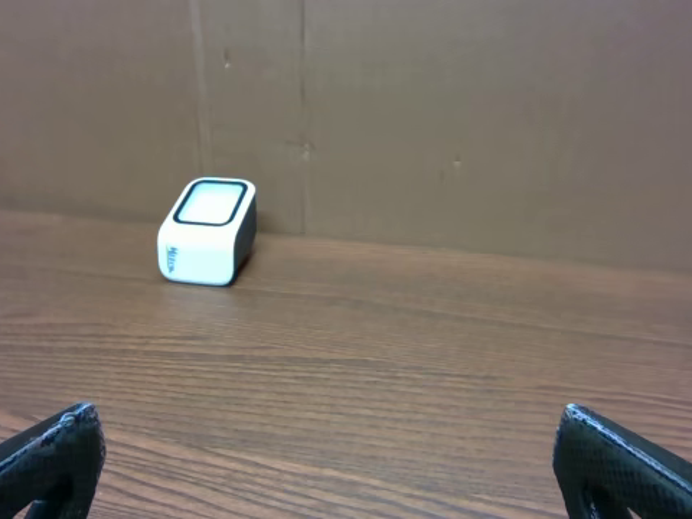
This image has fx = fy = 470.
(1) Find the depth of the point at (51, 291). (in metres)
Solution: I'd estimate 0.497 metres.
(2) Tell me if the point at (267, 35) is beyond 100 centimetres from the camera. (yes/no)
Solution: No
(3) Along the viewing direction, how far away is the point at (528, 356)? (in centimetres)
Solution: Its depth is about 42.2 centimetres.
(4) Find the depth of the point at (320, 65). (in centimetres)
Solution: Roughly 56.4 centimetres.
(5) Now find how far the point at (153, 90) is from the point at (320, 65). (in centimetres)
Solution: That's roughly 23.5 centimetres.
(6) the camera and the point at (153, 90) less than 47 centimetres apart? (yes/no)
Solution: No
